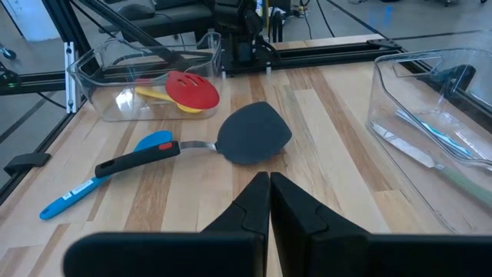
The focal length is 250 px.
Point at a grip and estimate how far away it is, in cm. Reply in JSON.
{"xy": [166, 150], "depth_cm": 35.7}
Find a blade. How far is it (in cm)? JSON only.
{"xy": [407, 148], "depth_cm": 36.6}
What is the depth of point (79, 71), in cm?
47.3
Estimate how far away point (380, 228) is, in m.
0.28
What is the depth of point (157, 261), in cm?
3.4
